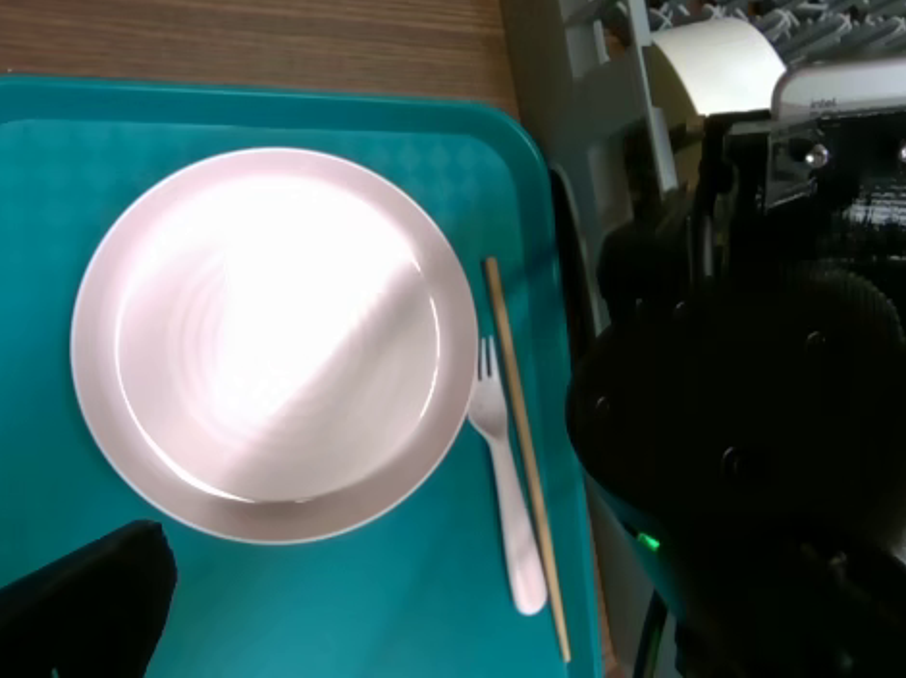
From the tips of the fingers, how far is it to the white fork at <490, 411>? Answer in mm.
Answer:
About 252 millimeters from the white fork at <490, 411>.
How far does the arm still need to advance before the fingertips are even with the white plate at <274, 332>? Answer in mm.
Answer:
Around 205 millimeters to go.
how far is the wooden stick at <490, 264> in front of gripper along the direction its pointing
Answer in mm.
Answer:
Approximately 265 millimeters.
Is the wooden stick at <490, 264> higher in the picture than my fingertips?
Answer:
Yes.
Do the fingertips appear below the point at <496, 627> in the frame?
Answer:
No.
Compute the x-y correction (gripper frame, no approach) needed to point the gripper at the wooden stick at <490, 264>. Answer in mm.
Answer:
Go 10 millimeters right and 50 millimeters down.
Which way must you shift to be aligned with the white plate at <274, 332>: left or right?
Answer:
The answer is left.
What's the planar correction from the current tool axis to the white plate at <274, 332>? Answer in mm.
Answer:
Go 97 millimeters left and 63 millimeters down.
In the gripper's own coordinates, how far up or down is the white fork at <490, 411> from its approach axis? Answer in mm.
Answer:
Move the gripper 120 millimeters down.
